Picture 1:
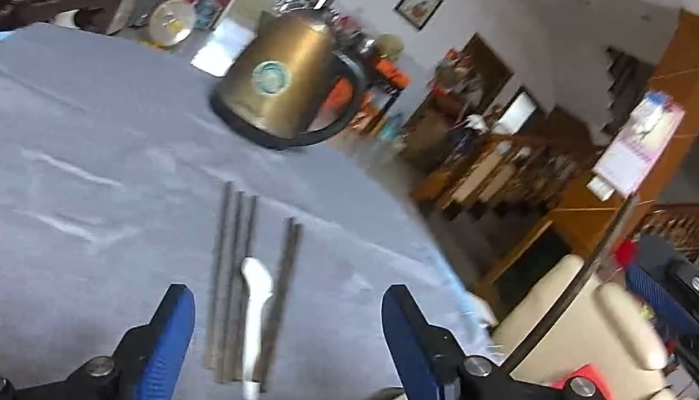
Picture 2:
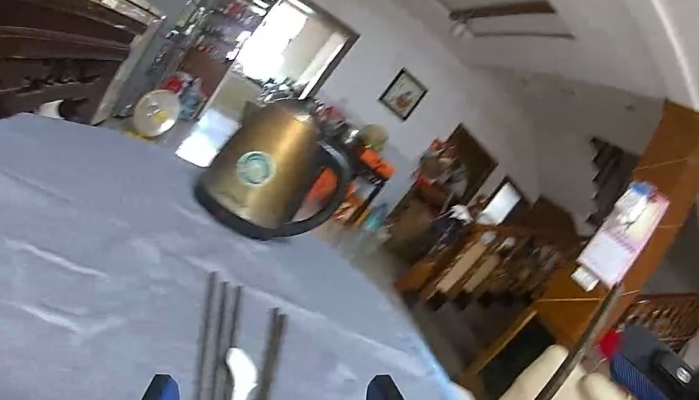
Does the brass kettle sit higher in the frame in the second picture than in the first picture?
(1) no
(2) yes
(1) no
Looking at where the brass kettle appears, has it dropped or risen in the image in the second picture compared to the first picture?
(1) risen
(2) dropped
(2) dropped
